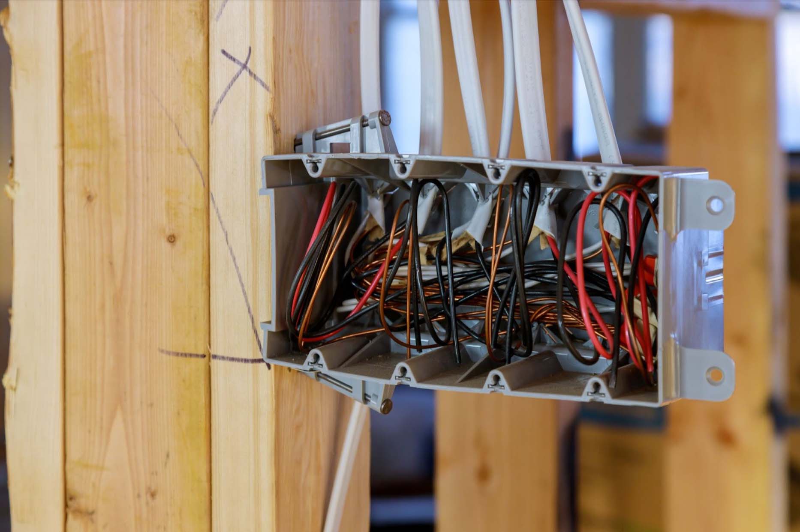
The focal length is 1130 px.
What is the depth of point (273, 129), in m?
0.536
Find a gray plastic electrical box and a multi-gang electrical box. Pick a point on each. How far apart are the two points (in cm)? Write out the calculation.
Gray plastic electrical box: pixel (531, 375), depth ≈ 49.4 cm
Multi-gang electrical box: pixel (493, 271), depth ≈ 49.7 cm
Gap in the image plane ≈ 4.8 cm
Depth gap = 49.7 - 49.4 = 0.3 cm
Distance = sqrt(gap in the image plane^2 + depth gap^2) = sqrt(4.8^2 + 0.3^2) = 4.8 cm
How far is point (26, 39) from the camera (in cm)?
57.9
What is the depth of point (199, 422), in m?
0.568
